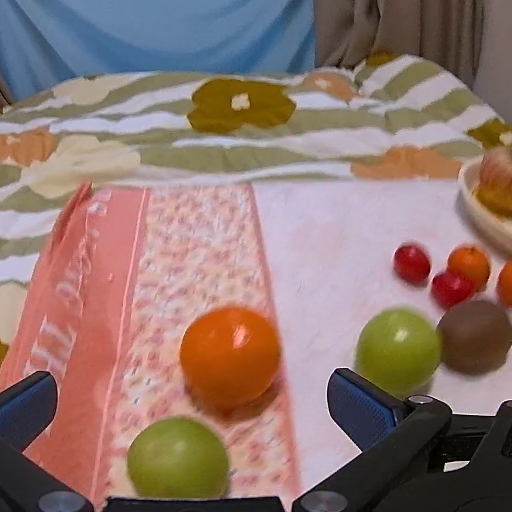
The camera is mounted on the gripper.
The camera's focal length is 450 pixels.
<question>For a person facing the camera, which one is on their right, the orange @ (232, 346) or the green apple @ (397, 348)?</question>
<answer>the orange</answer>
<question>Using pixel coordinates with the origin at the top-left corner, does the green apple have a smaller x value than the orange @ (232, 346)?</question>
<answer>no</answer>
